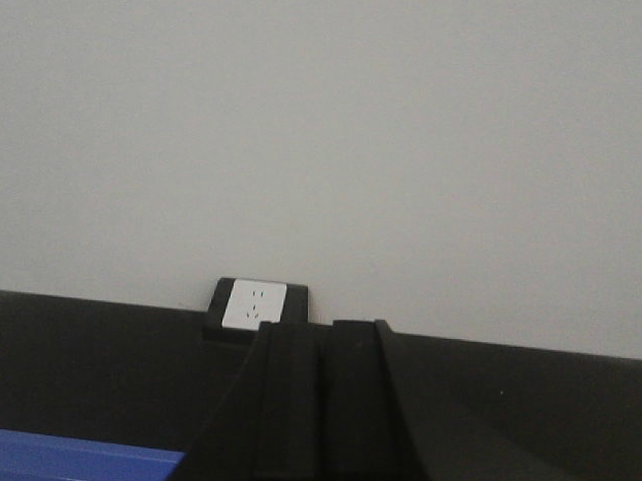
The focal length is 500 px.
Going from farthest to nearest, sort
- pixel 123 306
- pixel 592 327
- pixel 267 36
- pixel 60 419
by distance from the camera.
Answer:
pixel 123 306, pixel 592 327, pixel 267 36, pixel 60 419

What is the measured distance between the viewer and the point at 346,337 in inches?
4.39

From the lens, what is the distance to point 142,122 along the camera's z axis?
77.0 cm

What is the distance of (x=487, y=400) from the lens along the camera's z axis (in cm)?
65.9

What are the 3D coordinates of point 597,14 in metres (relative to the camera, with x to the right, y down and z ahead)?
(0.363, -0.297, 0.651)

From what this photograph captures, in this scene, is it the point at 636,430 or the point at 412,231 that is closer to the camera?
the point at 636,430

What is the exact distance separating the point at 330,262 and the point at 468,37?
383 mm

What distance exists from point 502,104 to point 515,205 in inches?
5.82

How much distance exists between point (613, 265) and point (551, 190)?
0.483 feet

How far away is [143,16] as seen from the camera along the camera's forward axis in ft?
2.383

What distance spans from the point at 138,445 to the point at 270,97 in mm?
486

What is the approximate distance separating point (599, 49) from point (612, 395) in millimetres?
463

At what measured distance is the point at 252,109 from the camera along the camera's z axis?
74.2 cm

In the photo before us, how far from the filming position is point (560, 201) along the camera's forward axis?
722 mm

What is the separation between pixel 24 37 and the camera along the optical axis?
75.8cm

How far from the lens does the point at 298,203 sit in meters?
0.774

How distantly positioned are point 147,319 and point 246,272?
0.174m

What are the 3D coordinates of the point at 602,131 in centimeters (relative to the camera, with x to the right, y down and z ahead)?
(38.8, -15.1, 68.9)

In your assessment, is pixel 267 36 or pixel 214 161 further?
pixel 214 161

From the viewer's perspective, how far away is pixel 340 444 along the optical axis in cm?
8.2

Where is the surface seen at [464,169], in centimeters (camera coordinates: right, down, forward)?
(20.9, -10.3, 72.7)

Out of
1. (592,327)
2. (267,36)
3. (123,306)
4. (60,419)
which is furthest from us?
(123,306)
